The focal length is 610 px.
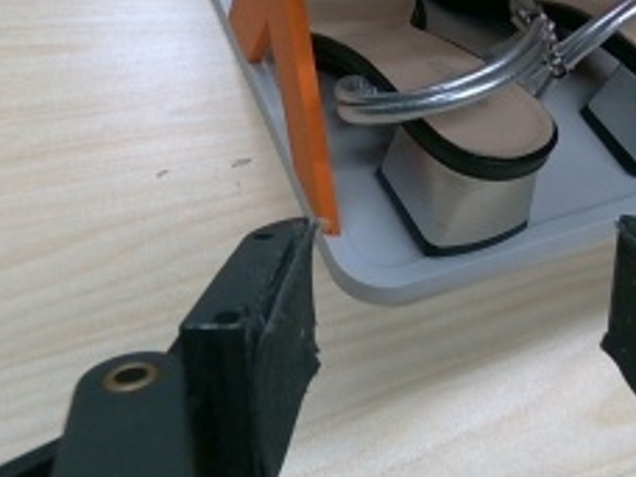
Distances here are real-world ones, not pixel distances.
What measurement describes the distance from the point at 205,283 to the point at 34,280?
5.8 centimetres

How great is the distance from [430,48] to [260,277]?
18.9 cm

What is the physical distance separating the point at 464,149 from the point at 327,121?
0.094 metres

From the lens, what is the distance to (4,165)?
0.266 m

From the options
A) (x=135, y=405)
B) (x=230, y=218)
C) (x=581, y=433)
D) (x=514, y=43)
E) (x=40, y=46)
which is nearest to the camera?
(x=135, y=405)

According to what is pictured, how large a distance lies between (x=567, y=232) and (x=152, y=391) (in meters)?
0.216

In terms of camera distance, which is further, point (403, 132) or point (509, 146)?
point (403, 132)

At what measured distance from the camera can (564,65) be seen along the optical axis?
0.773ft

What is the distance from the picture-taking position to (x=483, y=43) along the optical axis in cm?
32.1

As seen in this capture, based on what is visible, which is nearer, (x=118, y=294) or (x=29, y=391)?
(x=29, y=391)

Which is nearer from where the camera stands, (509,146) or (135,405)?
(135,405)

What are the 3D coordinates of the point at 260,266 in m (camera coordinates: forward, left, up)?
(0.088, 0.008, -0.004)

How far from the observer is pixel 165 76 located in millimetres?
303

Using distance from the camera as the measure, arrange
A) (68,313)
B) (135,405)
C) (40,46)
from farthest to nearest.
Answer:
(40,46) > (68,313) > (135,405)

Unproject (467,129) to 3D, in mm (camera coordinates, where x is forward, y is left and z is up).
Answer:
(202, -51, 37)

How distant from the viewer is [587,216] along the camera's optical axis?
0.250 metres

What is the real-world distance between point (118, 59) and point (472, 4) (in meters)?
0.188

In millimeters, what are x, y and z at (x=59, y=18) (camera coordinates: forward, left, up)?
(325, 128, 112)

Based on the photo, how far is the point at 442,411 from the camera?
0.685 feet

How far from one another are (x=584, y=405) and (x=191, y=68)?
0.773 ft

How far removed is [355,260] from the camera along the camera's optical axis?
232 millimetres

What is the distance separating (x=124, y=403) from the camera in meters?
0.067

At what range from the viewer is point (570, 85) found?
301mm
